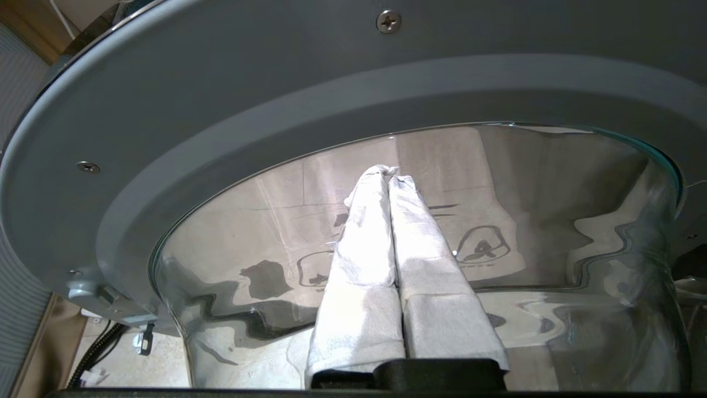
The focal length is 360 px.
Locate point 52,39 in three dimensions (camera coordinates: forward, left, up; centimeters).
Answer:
(120.2, 101.3, 55.7)

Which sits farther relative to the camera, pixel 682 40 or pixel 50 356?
pixel 50 356

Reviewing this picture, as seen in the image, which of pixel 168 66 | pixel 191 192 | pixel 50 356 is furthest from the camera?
pixel 50 356

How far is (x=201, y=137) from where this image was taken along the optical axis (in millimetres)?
163

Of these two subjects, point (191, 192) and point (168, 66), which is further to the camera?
point (191, 192)

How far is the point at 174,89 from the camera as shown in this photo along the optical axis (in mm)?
141

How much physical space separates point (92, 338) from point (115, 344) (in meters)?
0.09

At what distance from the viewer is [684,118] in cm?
17.4

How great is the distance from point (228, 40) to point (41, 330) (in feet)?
4.15

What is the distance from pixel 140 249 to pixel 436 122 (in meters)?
0.20

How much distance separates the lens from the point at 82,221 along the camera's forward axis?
0.21 meters

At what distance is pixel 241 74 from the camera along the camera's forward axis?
13.8cm

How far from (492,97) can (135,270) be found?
0.826 ft

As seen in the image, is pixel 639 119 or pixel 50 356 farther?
pixel 50 356

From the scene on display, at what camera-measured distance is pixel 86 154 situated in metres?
0.16

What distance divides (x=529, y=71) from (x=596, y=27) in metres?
0.03

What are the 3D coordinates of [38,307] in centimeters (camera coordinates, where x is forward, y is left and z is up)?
(101.4, 89.2, -29.2)

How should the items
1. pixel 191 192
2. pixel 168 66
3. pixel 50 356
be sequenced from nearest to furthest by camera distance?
pixel 168 66 → pixel 191 192 → pixel 50 356

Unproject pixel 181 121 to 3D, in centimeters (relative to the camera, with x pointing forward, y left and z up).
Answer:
(15.4, 7.4, 3.6)

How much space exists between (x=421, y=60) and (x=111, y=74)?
11.7 centimetres

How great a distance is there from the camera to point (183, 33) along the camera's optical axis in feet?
0.40

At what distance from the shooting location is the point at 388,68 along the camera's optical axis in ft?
0.47

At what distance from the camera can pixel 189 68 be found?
0.13 meters
